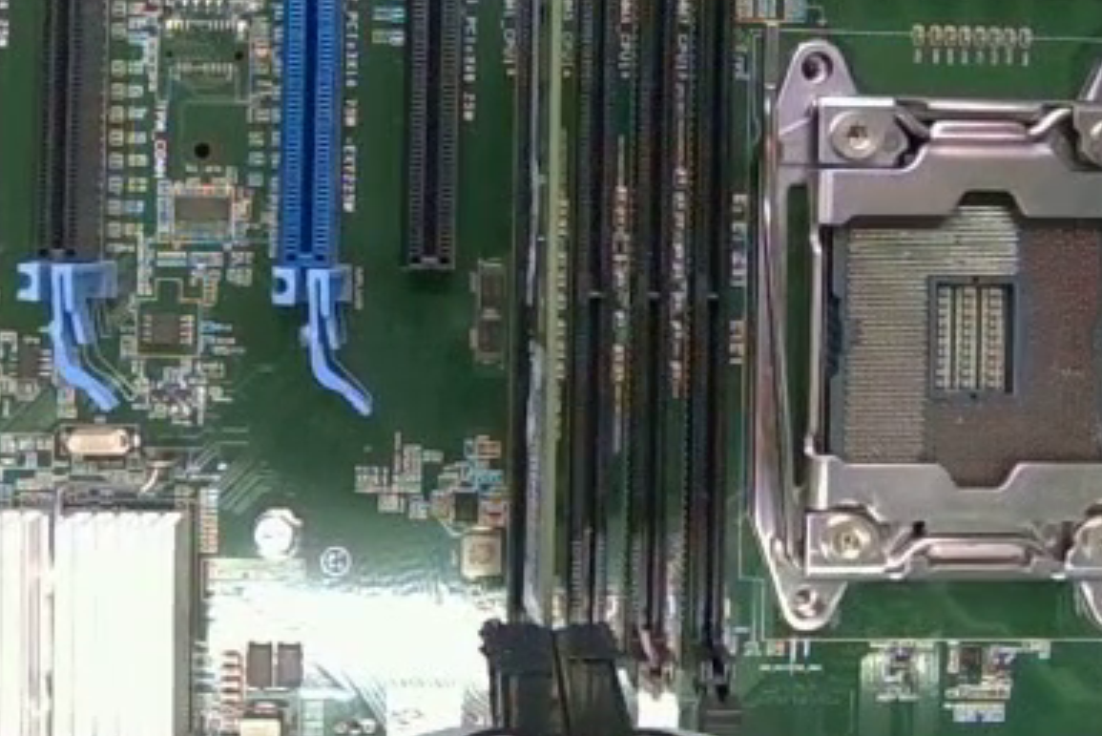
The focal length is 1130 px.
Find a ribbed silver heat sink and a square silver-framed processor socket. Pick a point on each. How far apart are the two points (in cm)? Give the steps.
Ribbed silver heat sink: pixel (41, 631), depth: about 18.9 cm
Square silver-framed processor socket: pixel (986, 319), depth: about 20.1 cm
Gap across the image: about 17.2 cm
Depth gap = 20.1 - 18.9 = 1.2 cm
Straight-line distance = sqrt(gap across the image^2 + depth gap^2) = sqrt(17.2^2 + 1.2^2) = 17.2 cm
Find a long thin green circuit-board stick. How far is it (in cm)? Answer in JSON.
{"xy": [551, 233], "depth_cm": 19.8}
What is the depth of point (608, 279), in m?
0.199
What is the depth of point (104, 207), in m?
0.198
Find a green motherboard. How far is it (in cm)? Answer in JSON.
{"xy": [190, 30], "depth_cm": 19.9}
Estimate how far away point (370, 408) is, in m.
0.199
